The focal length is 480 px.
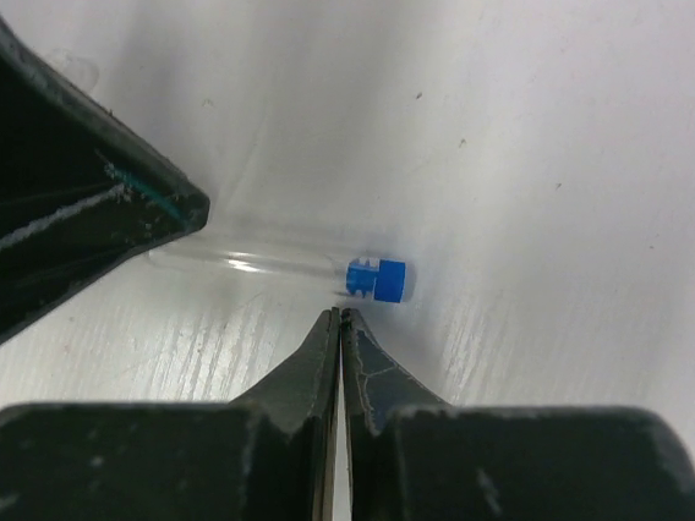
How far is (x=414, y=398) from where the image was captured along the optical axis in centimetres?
8.1

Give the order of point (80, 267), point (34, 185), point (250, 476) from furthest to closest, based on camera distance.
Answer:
1. point (80, 267)
2. point (34, 185)
3. point (250, 476)

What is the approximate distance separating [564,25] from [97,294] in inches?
6.94

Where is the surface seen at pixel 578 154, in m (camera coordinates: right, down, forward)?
(0.073, -0.033, 0.150)

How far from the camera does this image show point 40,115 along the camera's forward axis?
0.286ft

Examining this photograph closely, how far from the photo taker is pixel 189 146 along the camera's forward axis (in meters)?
0.159

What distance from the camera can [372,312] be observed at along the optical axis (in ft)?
0.499

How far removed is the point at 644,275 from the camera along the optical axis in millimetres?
147

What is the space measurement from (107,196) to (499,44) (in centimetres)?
12.6

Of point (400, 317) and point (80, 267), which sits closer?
point (80, 267)

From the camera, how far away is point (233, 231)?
15.7 cm

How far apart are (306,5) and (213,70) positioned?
0.038 m

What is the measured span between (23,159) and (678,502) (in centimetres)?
10.8

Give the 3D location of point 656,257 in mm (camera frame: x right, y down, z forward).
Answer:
(96, -1, 147)

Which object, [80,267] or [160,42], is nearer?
[80,267]

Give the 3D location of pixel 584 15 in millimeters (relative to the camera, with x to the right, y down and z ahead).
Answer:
(76, -78, 152)

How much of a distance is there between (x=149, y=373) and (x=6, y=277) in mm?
67

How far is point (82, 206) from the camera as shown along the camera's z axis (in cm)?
10.8

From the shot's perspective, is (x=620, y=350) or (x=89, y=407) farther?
(x=620, y=350)

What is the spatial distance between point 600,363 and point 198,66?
0.529 feet

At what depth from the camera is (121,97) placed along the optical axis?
16.1 centimetres

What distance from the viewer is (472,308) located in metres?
0.150

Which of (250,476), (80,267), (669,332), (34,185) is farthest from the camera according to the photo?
(669,332)
